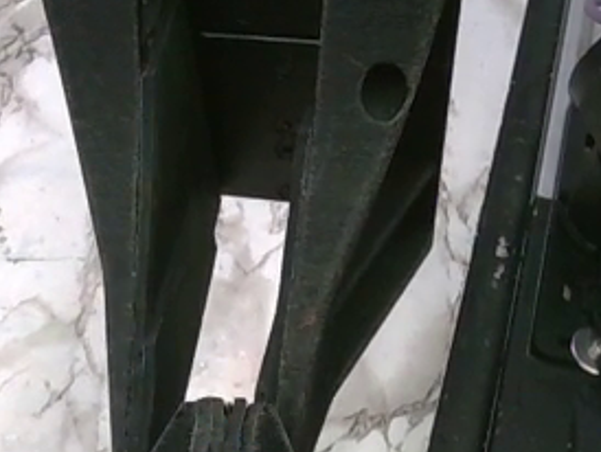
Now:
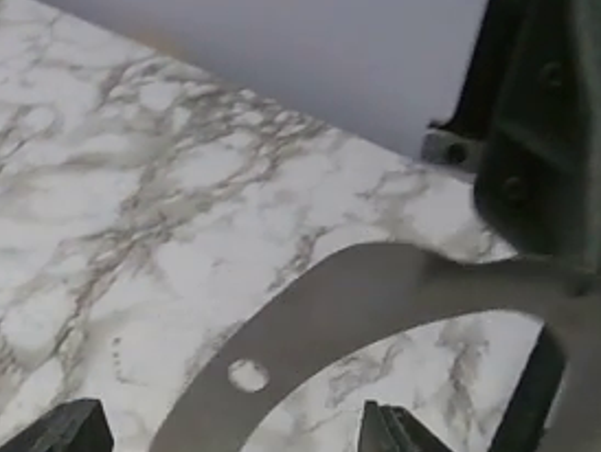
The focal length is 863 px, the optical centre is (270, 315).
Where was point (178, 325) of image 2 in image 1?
[68, 170]
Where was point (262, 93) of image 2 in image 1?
out of view
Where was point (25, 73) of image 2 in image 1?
out of view
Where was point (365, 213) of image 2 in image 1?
out of view
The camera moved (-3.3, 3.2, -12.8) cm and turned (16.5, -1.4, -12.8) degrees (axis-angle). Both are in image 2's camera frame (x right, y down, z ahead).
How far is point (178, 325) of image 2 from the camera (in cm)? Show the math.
Match in image 1: (68, 170)
Lens distortion: small
Corrected for the turn = (68, 170) rotated by (-16.5, 1.4, 12.8) degrees = (102, 380)
Shift in x = 102 - 178 = -76 px
Pixels from centre = 102 - 270 = -168 px
Depth = (focal length · move right - pixels from centre · move ahead) / shift = (863 · (-3.3) - (-168) · (-12.8)) / (-76) = (-2847.9 - 2150.4) / (-76) = -4998.3 / (-76) = 65.8 cm
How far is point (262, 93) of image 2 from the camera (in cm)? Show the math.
Match in image 1: out of view, so can't triangulate
Estimated depth ≈ 92.8 cm
